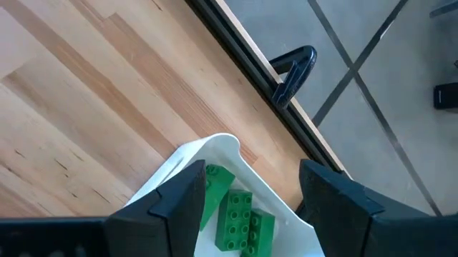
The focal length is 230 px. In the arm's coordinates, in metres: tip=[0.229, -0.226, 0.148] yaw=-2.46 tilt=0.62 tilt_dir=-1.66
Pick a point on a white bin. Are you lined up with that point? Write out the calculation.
White bin: pixel (222, 143)
Going straight down, the gripper lands at: (185, 156)
Gap right in the picture: about 0.025 m
Gap up in the picture: about 0.013 m
Picture right, in the arm's axes = (cos(yaw), sin(yaw)) = (cos(-2.46), sin(-2.46)) = (-0.777, -0.630)
Picture up, in the arm's axes = (-sin(yaw), cos(yaw)) = (0.630, -0.777)
Move = gap right * picture right + gap up * picture up = 0.025 * (-0.777, -0.630) + 0.013 * (0.630, -0.777) = (-0.011, -0.026) m
Goal = tip + move = (0.229, -0.226) + (-0.011, -0.026) = (0.218, -0.252) m
Distance to move = sqrt((-0.011)^2 + (-0.026)^2) = 0.028 m
Lined up (within 0.02 m)? 0.028 >= 0.02, so no
